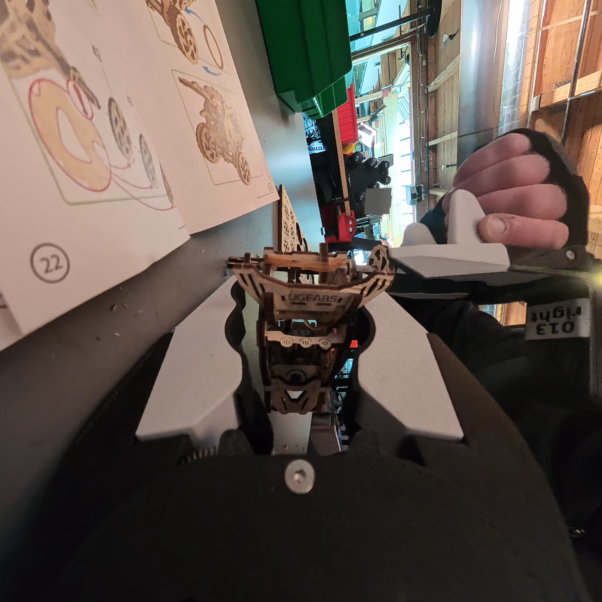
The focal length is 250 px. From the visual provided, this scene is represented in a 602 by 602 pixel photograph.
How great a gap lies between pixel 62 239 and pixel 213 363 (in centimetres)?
4.7

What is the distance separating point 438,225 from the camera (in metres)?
0.21

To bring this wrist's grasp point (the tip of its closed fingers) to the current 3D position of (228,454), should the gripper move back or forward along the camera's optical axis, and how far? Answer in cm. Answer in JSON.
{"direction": "back", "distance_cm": 9.7}

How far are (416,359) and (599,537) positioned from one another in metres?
0.29

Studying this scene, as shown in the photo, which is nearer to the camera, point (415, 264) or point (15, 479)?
point (15, 479)

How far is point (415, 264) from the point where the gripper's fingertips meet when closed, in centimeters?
6.5

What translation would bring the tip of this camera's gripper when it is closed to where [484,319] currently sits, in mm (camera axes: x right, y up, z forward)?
(278, -43, 231)

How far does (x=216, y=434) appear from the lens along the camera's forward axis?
6.7 centimetres

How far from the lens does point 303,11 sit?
298 millimetres

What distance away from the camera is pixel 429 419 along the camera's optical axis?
0.06m

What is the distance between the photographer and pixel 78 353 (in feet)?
0.22

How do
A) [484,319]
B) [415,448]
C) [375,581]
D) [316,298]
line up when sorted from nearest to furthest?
[375,581], [415,448], [316,298], [484,319]

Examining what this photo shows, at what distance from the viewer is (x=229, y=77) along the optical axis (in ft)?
0.47

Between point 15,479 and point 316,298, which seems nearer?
point 15,479

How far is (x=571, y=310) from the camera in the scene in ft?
0.60

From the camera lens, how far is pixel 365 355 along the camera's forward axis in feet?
0.27

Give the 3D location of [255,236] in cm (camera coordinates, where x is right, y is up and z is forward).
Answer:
(-3.7, 5.2, 20.1)

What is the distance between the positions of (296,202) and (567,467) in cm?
42.8

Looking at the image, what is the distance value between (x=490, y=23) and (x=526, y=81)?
0.88 m

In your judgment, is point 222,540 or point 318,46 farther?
point 318,46

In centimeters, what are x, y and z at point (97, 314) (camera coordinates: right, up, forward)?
(-5.9, -0.4, 7.4)

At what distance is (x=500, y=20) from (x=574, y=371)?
184.19 inches

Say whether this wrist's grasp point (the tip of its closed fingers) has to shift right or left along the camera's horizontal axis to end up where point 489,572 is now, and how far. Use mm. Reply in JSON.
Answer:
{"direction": "right", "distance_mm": 29}

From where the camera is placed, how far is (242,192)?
0.14 m

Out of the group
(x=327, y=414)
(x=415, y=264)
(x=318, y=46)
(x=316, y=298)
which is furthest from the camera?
(x=327, y=414)

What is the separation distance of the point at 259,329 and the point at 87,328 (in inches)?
2.48

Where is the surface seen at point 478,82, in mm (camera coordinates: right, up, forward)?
(2214, 2717, 3142)
